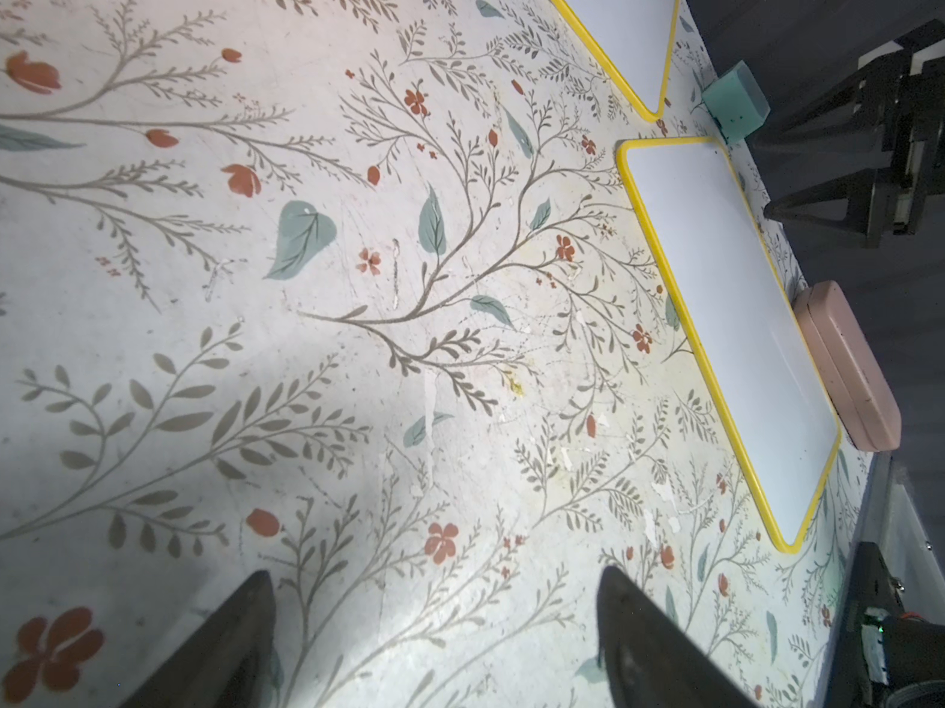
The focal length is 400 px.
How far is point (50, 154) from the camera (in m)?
0.110
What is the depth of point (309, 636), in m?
0.117
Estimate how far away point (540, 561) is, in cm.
16.8
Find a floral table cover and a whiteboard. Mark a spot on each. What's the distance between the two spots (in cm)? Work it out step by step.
Floral table cover: at (267, 313), depth ≈ 13.1 cm
Whiteboard: at (783, 428), depth ≈ 33.1 cm
Offset across the image ≈ 34.8 cm
Depth offset = 33.1 − 13.1 = 20.0 cm
Distance = √(offset across the image² + depth offset²) = √(34.8² + 20.0²) = 40.1 cm
